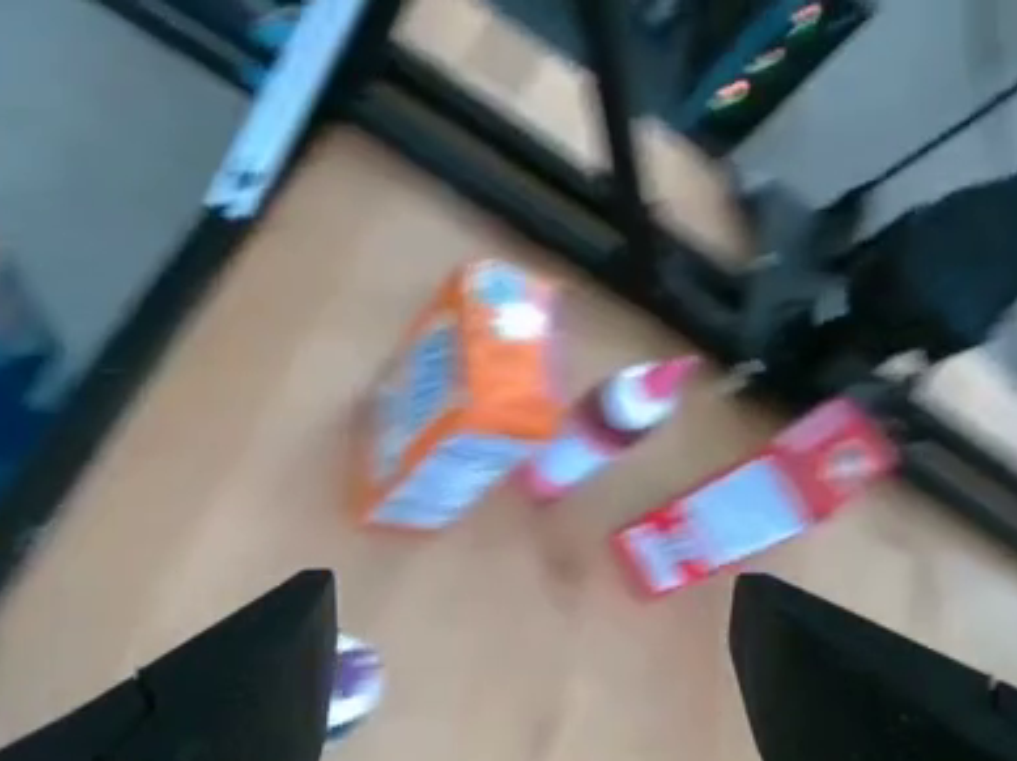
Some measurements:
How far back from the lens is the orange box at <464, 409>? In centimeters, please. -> 31.3 cm
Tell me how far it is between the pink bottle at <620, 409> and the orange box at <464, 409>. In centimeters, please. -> 10.5 cm
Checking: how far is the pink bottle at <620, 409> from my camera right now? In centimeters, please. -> 38.9 cm
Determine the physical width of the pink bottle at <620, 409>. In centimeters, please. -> 3.1 cm
